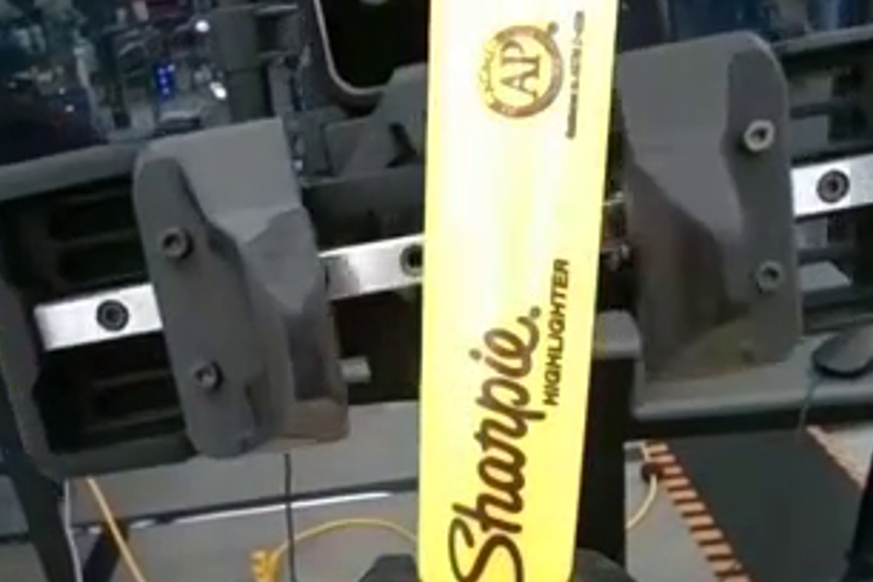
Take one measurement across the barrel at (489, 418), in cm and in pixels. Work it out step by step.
Physical size ≈ 1.6 cm
Edges: (420, 416), (585, 421)
Size in the image = √((585 − 420)² + (421 − 416)²) = 165 px
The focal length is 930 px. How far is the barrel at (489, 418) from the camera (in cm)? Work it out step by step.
Depth = focal length × physical size ÷ size in the image = 930 × 1.6 ÷ 165 = 9.0 cm
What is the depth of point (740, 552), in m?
2.034
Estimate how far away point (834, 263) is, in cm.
21.9
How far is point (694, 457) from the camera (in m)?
2.414
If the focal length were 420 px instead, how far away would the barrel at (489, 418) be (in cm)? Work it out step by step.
Depth = focal length × physical size ÷ size in the image = 420 × 1.6 ÷ 165 = 4.1 cm
